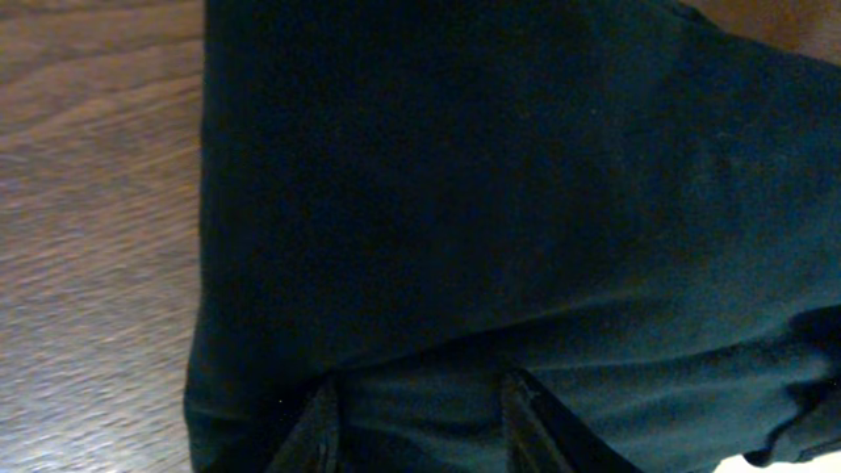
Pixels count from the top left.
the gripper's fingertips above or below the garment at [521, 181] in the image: below
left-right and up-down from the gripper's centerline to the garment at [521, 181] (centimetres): 2.7 right; 3.6 up
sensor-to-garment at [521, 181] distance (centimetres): 11.2
